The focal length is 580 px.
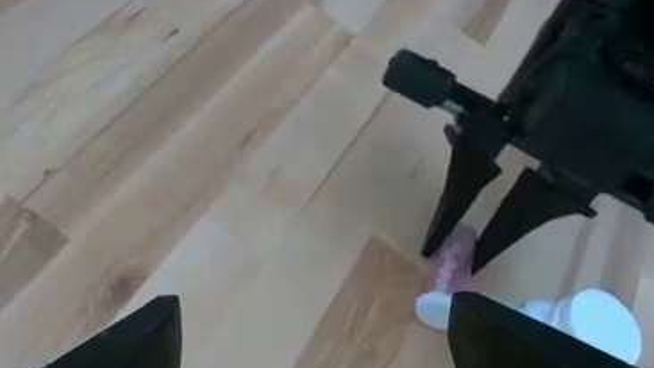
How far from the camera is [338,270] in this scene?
0.337 metres

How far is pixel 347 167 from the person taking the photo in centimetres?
38.0

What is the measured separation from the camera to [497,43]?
1.679ft

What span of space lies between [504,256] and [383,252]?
0.293 feet

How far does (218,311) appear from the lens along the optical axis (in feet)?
0.973

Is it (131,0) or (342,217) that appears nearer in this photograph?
(342,217)

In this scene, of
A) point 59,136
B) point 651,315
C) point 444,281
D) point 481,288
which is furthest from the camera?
point 651,315

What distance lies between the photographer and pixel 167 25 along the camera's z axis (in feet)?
1.262

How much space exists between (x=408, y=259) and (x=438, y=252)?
0.061 ft

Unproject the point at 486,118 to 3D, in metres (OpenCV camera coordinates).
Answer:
(0.082, -0.033, 0.314)

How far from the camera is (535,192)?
0.338 meters

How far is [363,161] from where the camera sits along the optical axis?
15.29 inches

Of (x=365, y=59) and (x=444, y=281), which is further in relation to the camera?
(x=365, y=59)

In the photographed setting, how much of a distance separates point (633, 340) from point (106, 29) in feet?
1.122

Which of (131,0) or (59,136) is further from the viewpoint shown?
(131,0)

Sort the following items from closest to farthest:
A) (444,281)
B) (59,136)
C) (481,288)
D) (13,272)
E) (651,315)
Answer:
(13,272)
(59,136)
(444,281)
(481,288)
(651,315)

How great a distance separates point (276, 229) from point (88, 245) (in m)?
0.105

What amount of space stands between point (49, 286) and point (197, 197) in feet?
0.311

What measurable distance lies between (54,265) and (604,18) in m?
0.292

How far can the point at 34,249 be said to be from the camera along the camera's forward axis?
27.6 centimetres

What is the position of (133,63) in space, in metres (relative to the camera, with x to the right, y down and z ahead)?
(-0.123, -0.076, 0.358)

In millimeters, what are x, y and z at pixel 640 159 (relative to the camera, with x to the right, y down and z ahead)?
(134, -10, 266)

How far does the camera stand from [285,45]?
417 millimetres
